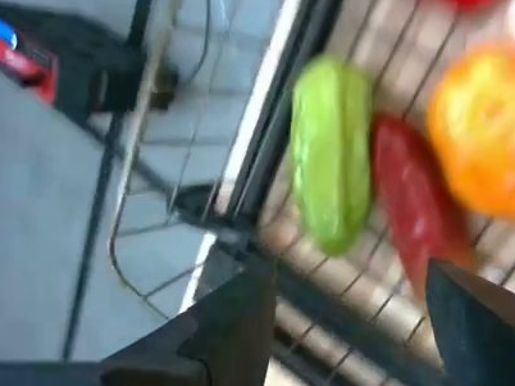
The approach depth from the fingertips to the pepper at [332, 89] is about 138 mm.
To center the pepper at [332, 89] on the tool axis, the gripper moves 1 mm left and 36 mm up.
